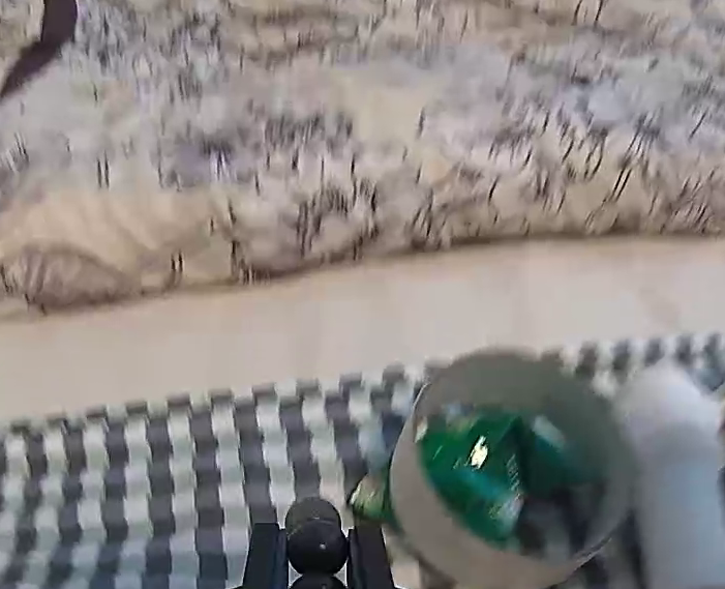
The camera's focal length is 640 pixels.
Operator: How distant is pixel (108,406) from the white cylinder located at (689,501)? Give it in meters.
Robot: 0.238 m
Operator: Say the depth of the white cylinder located at (689,501). Give it in meters.
Robot: 0.186 m
Operator: The white cup located at (517,481) closer than 0.11 m to the lens?
Robot: no
Operator: Which has the lower depth value, the rumpled floral duvet located at (285,109) or pixel (108,406)?
Robot: pixel (108,406)
Operator: What's the camera depth reading for pixel (212,296)? Give it in meters.
Robot: 0.352 m
Operator: How much depth separates pixel (249,474) from pixel (514,147)? Give it in meters.
Robot: 0.134 m
